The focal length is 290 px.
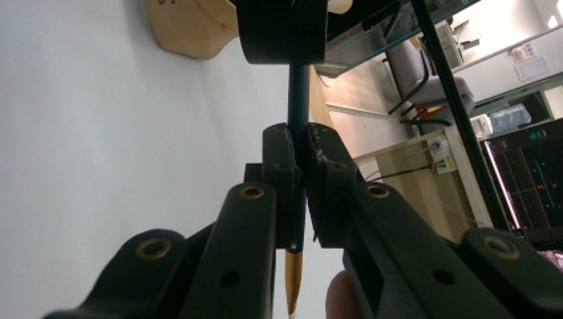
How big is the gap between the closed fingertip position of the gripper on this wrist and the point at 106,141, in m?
0.142

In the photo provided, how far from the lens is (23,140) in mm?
152

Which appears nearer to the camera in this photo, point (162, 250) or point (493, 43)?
point (162, 250)

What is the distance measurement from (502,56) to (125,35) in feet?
15.240

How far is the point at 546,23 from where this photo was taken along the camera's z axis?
3.333 metres

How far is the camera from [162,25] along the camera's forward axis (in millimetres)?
224

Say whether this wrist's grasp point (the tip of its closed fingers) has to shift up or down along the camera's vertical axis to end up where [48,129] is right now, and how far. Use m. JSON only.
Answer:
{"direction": "up", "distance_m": 0.023}

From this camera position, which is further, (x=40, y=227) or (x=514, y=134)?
(x=514, y=134)

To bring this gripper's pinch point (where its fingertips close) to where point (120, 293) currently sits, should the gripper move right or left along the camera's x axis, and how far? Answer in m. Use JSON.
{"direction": "left", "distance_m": 0.036}

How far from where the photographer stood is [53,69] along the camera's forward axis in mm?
173

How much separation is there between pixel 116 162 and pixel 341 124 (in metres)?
2.093

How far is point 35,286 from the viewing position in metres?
0.140

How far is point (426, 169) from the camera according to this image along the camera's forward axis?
1383 mm

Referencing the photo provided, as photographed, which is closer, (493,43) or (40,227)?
(40,227)

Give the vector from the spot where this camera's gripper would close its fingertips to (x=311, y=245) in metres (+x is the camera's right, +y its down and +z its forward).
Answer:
(0.025, 0.088, 0.203)

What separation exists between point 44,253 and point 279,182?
0.469 ft

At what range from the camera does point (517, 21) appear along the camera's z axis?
11.346 ft

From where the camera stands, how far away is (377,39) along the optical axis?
163.7cm

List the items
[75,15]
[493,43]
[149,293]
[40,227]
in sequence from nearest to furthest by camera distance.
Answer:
[149,293] → [40,227] → [75,15] → [493,43]

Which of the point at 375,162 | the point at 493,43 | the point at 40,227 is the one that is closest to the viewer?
the point at 40,227

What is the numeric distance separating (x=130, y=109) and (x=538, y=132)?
1767 millimetres

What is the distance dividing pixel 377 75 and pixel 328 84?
147.3cm

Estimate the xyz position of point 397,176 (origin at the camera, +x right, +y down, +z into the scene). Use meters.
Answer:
(0.595, 0.086, 1.463)

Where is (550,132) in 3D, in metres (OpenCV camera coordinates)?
(1.261, -0.126, 1.339)

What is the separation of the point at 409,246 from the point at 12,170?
0.185 meters

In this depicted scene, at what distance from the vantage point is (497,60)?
143.88 inches

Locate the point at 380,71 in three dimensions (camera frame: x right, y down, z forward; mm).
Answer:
(1231, -1083, 3543)
